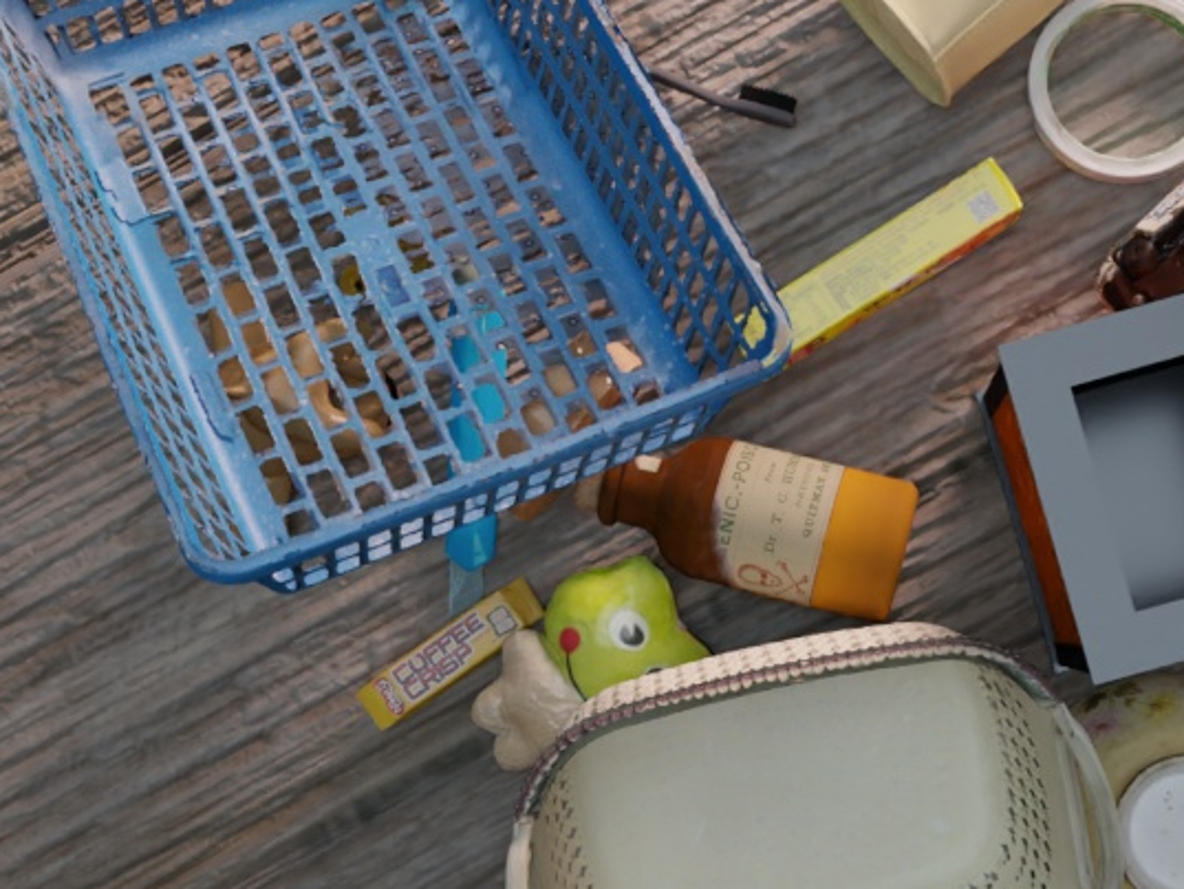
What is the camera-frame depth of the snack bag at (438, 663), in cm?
97.8
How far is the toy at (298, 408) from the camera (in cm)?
95.0
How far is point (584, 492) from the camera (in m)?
0.93
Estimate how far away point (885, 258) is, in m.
0.95
